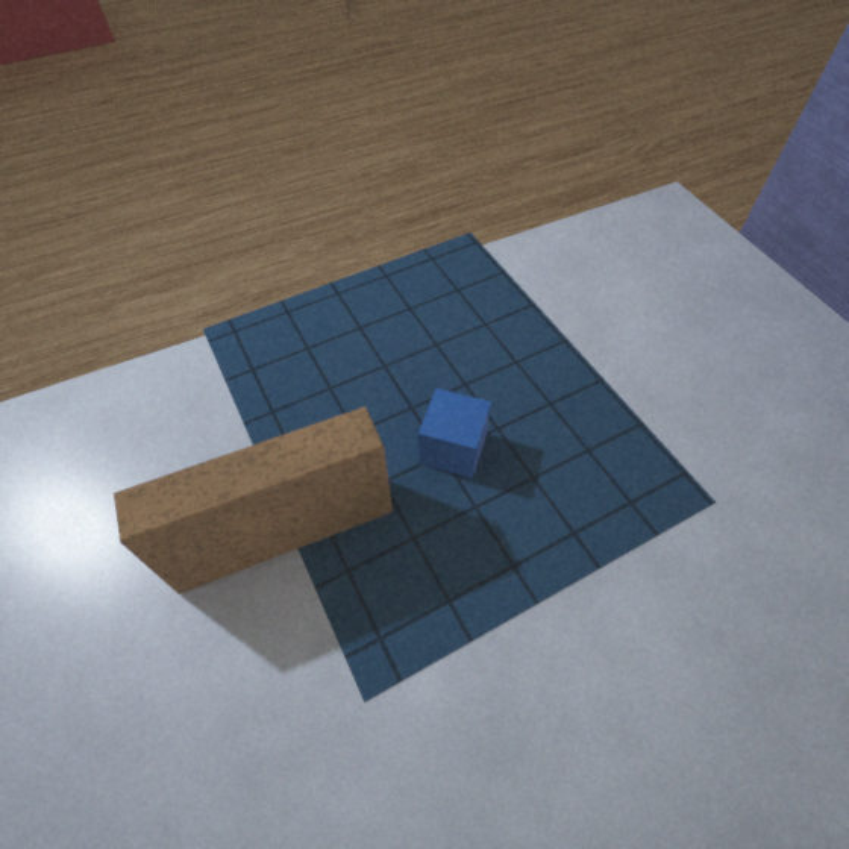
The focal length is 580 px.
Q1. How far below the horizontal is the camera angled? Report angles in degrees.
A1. Approximately 56 degrees

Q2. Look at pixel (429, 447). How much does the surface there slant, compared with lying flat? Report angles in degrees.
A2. Approximately 90 degrees

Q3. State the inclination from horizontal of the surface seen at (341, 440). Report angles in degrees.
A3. Approximately 0 degrees

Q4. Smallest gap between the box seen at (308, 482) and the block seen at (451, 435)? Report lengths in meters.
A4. Approximately 0.03 m

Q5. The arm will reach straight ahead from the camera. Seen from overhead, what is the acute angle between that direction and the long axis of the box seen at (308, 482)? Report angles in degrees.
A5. Approximately 68 degrees

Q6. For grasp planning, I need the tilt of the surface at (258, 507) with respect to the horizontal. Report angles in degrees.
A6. Approximately 90 degrees

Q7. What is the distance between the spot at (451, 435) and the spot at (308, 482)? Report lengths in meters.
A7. Approximately 0.10 m

